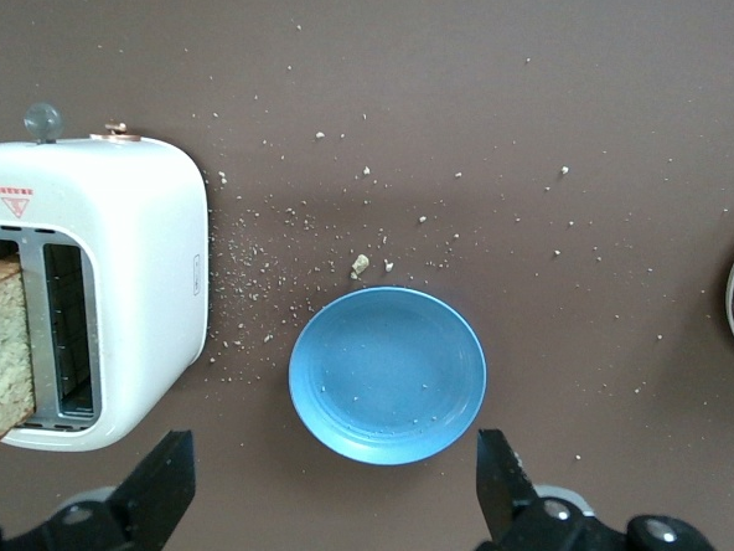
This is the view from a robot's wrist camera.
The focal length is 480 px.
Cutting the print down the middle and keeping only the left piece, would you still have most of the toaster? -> Yes
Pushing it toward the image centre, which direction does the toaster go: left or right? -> Right
